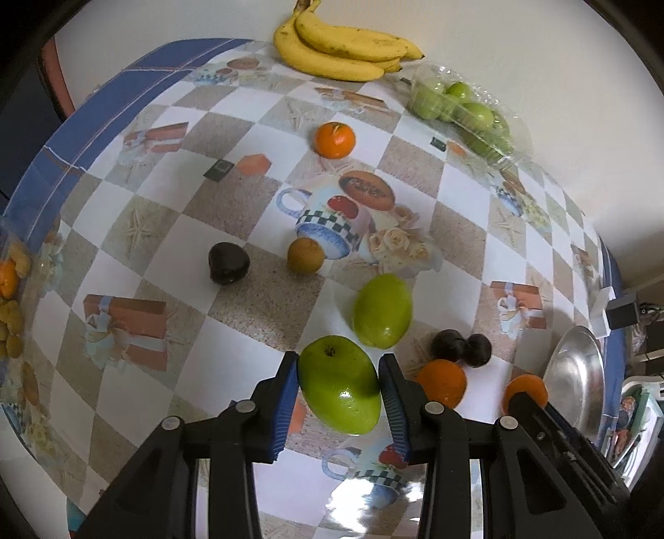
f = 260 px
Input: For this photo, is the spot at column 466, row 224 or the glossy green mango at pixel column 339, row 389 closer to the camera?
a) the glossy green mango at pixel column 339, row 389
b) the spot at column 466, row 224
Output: a) the glossy green mango at pixel column 339, row 389
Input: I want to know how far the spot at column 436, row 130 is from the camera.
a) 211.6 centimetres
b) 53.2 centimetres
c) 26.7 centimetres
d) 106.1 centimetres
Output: c) 26.7 centimetres
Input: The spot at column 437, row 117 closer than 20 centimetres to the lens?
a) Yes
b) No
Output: b) No
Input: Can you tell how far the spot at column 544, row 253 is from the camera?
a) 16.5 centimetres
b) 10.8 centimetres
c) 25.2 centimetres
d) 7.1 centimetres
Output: c) 25.2 centimetres
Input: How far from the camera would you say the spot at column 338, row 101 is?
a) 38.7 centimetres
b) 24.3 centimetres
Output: b) 24.3 centimetres
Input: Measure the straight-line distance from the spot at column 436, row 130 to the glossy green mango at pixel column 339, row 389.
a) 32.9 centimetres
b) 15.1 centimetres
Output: a) 32.9 centimetres
